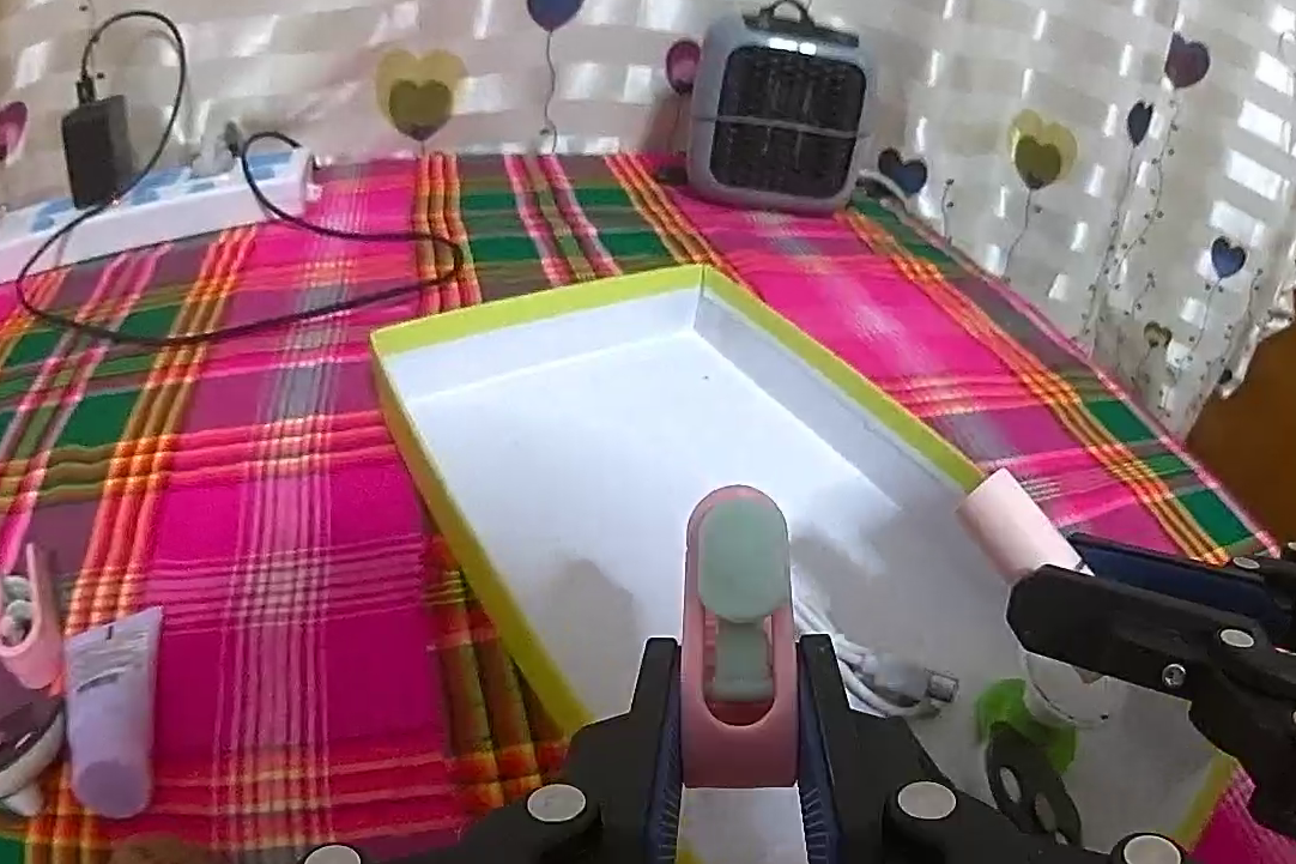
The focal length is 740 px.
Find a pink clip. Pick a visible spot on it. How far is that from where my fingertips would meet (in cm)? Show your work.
Where the fingertips would meet: pixel (732, 666), depth ≈ 13.1 cm
Pink clip: pixel (724, 751), depth ≈ 10.6 cm
Ahead = object depth - fingertip depth = 10.6 - 13.1 = -2.5 cm
Right of the fingertips ≈ -0.1 cm
Down from the fingertips ≈ 0.7 cm
Total distance = √(ahead² + right² + down²) = √((-2.5)² + (-0.1)² + 0.7²) = 2.6 cm
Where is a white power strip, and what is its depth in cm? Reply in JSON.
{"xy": [171, 205], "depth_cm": 33.1}
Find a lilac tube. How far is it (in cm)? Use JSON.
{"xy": [111, 659], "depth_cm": 14.2}
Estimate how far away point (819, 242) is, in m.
0.454
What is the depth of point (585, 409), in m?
0.276
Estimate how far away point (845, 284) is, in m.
0.411
